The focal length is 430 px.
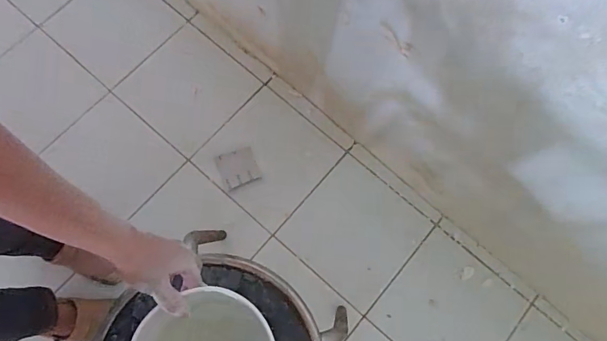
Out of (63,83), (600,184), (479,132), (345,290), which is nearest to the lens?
(600,184)

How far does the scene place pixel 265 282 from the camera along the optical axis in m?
0.64

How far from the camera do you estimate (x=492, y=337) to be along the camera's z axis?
3.528 ft

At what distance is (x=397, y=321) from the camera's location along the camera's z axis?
107.7cm

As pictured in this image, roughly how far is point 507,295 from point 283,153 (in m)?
0.70

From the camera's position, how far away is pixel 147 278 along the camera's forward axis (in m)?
0.45

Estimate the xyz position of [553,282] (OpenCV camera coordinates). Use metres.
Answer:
(0.618, 0.277, 1.055)

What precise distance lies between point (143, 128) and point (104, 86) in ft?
0.61

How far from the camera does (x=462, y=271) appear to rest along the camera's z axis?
1142mm

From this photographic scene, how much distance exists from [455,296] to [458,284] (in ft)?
0.11

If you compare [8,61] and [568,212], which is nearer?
[568,212]

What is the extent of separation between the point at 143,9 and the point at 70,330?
3.103 ft

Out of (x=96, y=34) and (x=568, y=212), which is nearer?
(x=568, y=212)

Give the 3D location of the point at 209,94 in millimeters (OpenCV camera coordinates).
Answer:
(-275, -224, 1255)

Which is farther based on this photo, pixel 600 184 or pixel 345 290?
pixel 345 290

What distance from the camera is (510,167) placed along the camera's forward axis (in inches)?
31.01

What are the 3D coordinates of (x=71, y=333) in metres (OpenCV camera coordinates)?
(-0.539, 0.379, 0.994)

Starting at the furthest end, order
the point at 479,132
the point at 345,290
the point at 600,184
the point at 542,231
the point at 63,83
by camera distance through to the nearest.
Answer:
the point at 63,83 → the point at 345,290 → the point at 542,231 → the point at 479,132 → the point at 600,184

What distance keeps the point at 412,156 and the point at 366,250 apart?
0.29 meters

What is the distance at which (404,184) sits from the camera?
117.4cm

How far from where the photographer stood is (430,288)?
1.12 metres

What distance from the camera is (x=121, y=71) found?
1284 mm

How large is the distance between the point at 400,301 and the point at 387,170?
34.6cm
